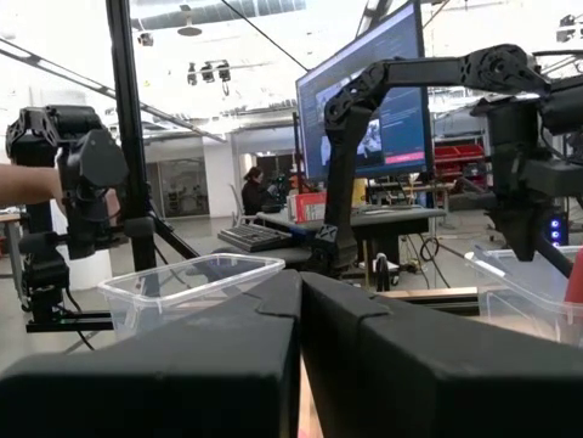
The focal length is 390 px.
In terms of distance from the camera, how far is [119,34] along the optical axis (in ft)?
2.400

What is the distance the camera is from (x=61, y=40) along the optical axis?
3869mm

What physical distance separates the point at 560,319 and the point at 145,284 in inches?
21.93

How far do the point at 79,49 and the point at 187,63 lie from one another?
1.309 m

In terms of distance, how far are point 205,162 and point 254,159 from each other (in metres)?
0.650

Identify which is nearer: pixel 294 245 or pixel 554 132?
pixel 554 132

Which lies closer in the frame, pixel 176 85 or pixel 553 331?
pixel 553 331

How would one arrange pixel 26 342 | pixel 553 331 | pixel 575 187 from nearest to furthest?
1. pixel 553 331
2. pixel 575 187
3. pixel 26 342

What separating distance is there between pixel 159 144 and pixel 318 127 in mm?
4127

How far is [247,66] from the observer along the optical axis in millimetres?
5031

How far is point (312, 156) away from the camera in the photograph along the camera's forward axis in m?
1.571

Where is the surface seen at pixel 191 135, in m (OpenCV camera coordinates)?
(-1.342, -1.108, 5.161)

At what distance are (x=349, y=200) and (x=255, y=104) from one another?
4742 millimetres

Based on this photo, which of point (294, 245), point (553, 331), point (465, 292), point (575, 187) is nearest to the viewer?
point (553, 331)

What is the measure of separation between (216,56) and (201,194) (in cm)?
176.0

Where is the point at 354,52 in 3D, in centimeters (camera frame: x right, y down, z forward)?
(18.8, -50.7, 122.2)

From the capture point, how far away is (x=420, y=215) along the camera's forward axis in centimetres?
121.7

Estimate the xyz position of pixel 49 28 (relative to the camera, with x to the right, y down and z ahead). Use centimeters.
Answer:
(-244.0, -191.6, 375.3)

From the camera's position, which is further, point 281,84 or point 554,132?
point 281,84

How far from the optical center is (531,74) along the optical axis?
1.678 feet

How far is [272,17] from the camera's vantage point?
13.150 feet

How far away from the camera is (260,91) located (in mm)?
5186

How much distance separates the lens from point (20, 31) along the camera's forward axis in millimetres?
3708
